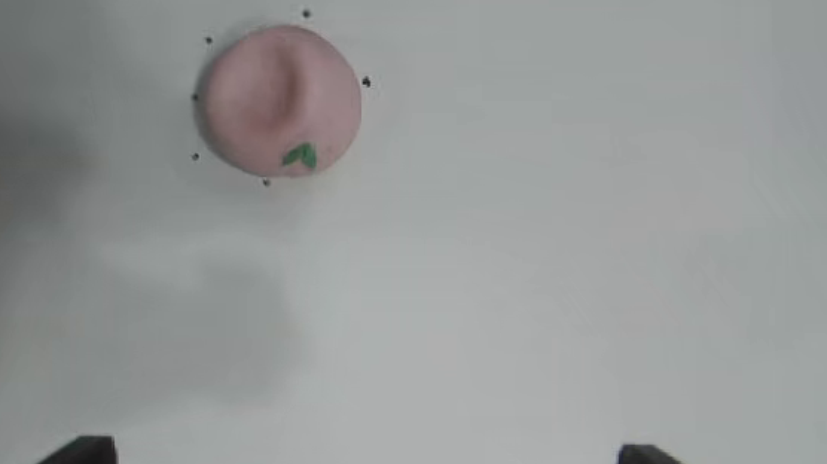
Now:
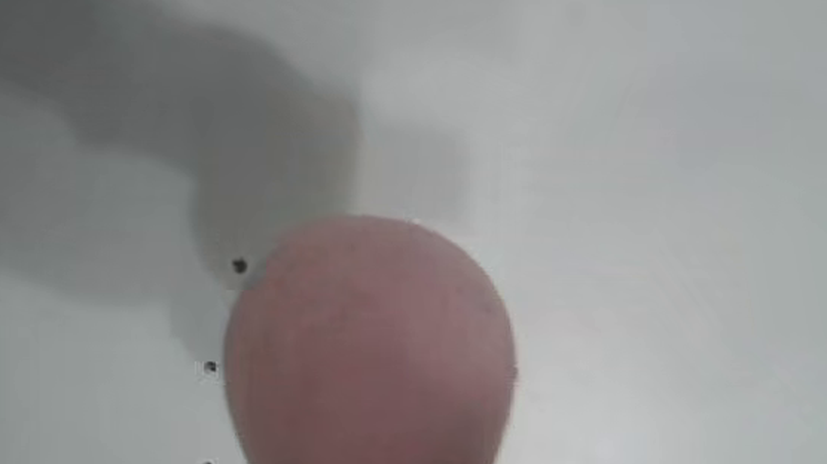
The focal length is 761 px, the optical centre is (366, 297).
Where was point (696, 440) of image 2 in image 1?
[503, 110]
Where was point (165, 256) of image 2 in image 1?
[149, 21]
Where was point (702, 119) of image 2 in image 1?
out of view
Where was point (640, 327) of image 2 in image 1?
[454, 41]
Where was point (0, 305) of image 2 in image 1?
[48, 58]
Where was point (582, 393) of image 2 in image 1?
[424, 85]
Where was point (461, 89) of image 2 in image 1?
out of view
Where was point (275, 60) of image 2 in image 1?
out of view
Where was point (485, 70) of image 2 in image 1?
out of view
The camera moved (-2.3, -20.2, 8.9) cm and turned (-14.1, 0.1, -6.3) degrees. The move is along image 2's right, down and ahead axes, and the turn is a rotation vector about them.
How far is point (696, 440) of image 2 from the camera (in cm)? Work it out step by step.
Same point in image 1: (503, 110)
Lens distortion: small
Without the rotation = (503, 110) rotated by (14.1, -0.1, 6.3) degrees = (547, -87)
Shift in y = -87 − 440 = -527 px
Pixels from centre = -87 − 297 = -384 px
Depth = (focal length × move down − pixels from centre × move ahead) ÷ shift = (761 × (-20.2) − (-384) × 8.9) ÷ (-527) = (-15372.2 − (-3417.6)) ÷ (-527) = -11954.6 ÷ (-527) = 22.7 cm
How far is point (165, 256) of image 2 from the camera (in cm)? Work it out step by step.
Same point in image 1: (149, 21)
Lens distortion: small
Without the rotation = (149, 21) rotated by (14.1, -0.1, 6.3) degrees = (165, -244)
Shift in y = -244 − 256 = -500 px
Pixels from centre = -244 − 297 = -541 px
Depth = (focal length × move down − pixels from centre × move ahead) ÷ shift = (761 × (-20.2) − (-541) × 8.9) ÷ (-500) = (-15372.2 − (-4814.9)) ÷ (-500) = -10557.3 ÷ (-500) = 21.1 cm
